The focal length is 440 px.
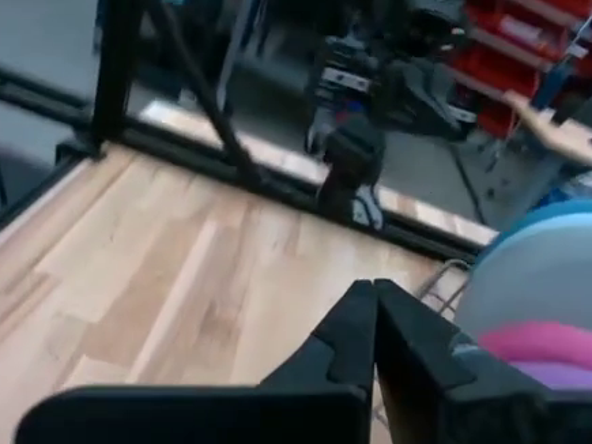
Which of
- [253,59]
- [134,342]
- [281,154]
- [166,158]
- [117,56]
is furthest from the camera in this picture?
[253,59]

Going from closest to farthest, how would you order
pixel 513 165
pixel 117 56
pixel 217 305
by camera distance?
1. pixel 217 305
2. pixel 117 56
3. pixel 513 165

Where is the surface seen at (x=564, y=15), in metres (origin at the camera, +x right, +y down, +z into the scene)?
(1.891, -1.457, 2.933)

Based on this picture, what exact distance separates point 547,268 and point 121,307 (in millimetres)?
426

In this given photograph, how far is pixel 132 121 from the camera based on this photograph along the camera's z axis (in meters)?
0.71

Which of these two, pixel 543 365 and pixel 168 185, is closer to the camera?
pixel 543 365

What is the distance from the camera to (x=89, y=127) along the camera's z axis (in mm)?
666

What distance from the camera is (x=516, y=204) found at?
264.2cm

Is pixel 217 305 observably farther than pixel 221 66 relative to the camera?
No

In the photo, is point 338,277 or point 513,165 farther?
point 513,165

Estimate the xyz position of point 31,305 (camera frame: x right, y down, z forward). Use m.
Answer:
(-0.247, 0.078, 0.431)

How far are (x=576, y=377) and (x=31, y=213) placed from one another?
1.823 feet

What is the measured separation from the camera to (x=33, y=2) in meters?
2.90

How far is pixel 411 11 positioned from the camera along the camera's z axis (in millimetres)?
378

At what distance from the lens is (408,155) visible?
3.11 meters

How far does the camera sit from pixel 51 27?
2.70 metres

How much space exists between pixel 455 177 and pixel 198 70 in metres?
2.79

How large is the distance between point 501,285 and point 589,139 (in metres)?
2.29

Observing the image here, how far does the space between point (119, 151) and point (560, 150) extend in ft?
6.27

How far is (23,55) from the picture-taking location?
7.616 feet

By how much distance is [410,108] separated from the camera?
0.37 m

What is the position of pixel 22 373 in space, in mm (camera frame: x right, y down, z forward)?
(-225, 125, 379)

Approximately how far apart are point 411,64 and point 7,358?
1.395 ft
